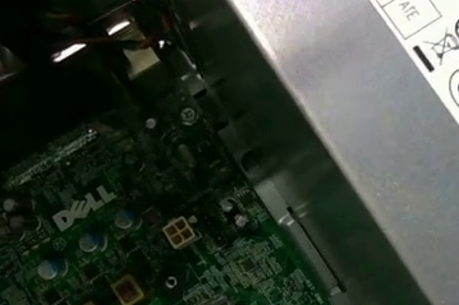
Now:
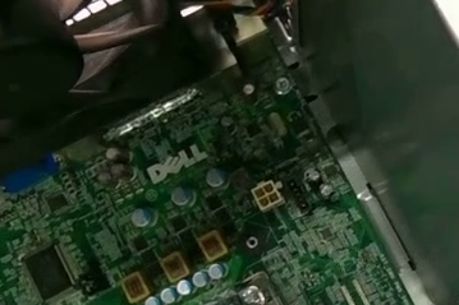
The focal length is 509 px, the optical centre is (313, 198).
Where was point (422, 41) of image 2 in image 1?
[261, 77]
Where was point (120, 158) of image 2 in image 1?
[20, 209]
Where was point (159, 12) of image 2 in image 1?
[16, 58]
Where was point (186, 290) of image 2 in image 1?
out of view
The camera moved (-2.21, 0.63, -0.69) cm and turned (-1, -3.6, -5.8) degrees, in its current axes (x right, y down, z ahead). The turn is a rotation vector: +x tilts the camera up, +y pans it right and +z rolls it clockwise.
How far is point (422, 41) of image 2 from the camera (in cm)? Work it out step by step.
In image 1: (261, 77)
Lens distortion: small
With the camera's turn undone = (261, 77) rotated by (1, 3.6, 5.8) degrees = (306, 65)
Disparity in x = 306 - 422 = -116 px
Pixels from centre = 306 - 313 = -7 px
Depth = (focal length × move right - pixels from centre × move ahead) / disparity = (509 × (-2.21) - (-7) × (-0.69)) / (-116) = (-1124.89 - 4.83) / (-116) = -1129.72 / (-116) = 9.7 cm
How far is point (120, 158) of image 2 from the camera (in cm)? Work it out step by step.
In image 1: (20, 209)
Lens distortion: small
With the camera's turn undone = (20, 209) rotated by (1, 3.6, 5.8) degrees = (62, 173)
Disparity in x = 62 - 120 = -58 px
Pixels from centre = 62 - 313 = -251 px
Depth = (focal length × move right - pixels from centre × move ahead) / disparity = (509 × (-2.21) - (-251) × (-0.69)) / (-58) = (-1124.89 - 173.19) / (-58) = -1298.08 / (-58) = 22.4 cm
